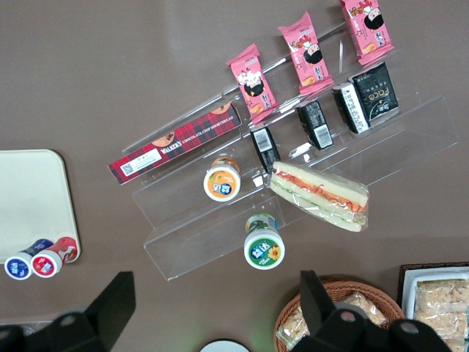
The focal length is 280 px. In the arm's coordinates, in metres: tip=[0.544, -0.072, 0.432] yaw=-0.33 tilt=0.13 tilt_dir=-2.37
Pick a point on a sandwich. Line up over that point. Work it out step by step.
Sandwich: at (327, 196)
Going straight down, the gripper lands at: (245, 153)
Offset right in the picture ≈ 0.112 m
Offset up in the picture ≈ -0.026 m
Picture right, in the arm's axes = (cos(yaw), sin(yaw)) = (cos(-0.33), sin(-0.33)) = (0.946, -0.324)
Picture up, in the arm's axes = (-sin(yaw), cos(yaw)) = (0.324, 0.946)
Move = offset right × picture right + offset up × picture up = 0.112 × (0.946, -0.324) + (-0.026) × (0.324, 0.946) = (0.098, -0.061) m
Target = tip + move = (0.544, -0.072) + (0.098, -0.061) = (0.642, -0.133) m
Distance to move = √(0.098² + (-0.061)²) = 0.115 m
Lined up to begin with (within 0.02 m)? 0.115 ≥ 0.02, so no
